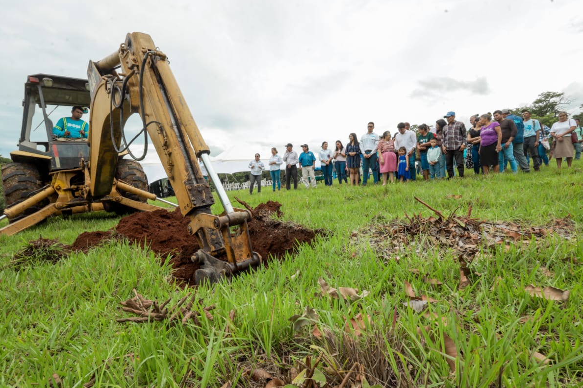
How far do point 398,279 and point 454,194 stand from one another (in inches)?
145

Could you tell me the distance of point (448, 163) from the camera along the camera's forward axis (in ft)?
27.3

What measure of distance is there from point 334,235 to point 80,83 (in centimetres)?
617

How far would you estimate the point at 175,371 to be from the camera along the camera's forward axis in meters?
1.16

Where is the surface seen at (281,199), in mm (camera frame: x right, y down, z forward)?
(-234, 140, 7005)

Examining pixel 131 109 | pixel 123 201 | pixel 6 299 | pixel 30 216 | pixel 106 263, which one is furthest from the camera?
pixel 123 201

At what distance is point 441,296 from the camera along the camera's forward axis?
1.65m

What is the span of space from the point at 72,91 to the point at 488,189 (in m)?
8.15

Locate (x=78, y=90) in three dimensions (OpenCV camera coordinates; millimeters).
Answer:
(-4362, -2108, 6081)

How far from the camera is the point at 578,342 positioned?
110 centimetres

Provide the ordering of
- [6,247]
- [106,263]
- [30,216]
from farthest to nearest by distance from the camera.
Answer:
1. [30,216]
2. [6,247]
3. [106,263]

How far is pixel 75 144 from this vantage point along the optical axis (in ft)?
18.7

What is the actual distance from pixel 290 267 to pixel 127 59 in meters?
2.67

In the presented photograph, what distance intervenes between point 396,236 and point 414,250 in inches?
14.5

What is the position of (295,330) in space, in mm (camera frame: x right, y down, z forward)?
(19, 609, 1316)

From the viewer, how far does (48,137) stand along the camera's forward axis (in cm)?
567

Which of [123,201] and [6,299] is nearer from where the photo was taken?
[6,299]

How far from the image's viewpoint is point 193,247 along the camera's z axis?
296 centimetres

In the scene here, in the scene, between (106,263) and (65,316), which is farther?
(106,263)

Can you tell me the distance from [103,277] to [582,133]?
18007 mm

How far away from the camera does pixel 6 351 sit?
4.63ft

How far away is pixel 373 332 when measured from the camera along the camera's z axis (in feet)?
3.74

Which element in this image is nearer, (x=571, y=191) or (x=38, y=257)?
(x=38, y=257)
